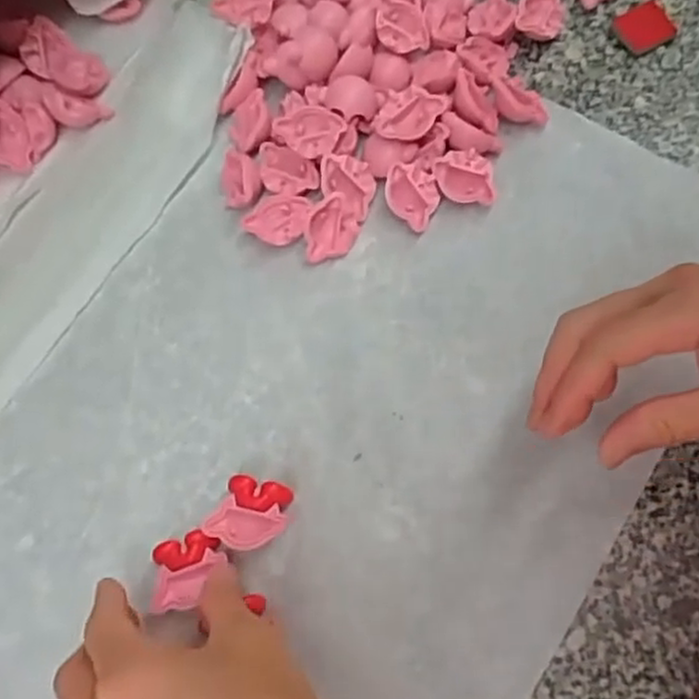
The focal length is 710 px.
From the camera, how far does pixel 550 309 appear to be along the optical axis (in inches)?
14.33

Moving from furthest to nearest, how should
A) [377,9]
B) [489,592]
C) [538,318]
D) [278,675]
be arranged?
[377,9] → [538,318] → [489,592] → [278,675]

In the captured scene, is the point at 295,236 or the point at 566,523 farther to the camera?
the point at 295,236

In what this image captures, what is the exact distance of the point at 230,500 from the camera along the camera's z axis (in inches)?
13.56

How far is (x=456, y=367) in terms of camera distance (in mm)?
362

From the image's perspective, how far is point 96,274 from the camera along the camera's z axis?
0.396 m

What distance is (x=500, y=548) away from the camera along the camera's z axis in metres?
0.332

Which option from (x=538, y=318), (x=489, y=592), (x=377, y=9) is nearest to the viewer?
(x=489, y=592)

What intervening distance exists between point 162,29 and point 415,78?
151 mm

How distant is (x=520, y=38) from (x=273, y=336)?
228mm

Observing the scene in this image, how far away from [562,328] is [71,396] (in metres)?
0.254

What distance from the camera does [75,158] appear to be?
1.331ft

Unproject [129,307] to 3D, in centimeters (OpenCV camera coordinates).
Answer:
(-11.8, -2.2, 39.5)

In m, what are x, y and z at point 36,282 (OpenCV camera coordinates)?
(-0.165, -0.036, 0.391)

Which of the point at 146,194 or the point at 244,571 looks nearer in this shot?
the point at 244,571

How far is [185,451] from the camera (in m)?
0.368

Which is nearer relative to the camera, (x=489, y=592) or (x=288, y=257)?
(x=489, y=592)

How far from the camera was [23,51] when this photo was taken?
16.24 inches

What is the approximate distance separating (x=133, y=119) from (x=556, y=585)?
34.1 cm

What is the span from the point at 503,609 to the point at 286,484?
0.394 feet

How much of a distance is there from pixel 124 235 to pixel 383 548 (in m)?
0.222

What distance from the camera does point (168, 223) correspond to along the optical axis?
409 mm

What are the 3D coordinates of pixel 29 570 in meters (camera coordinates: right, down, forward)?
(-0.155, 0.108, 0.358)
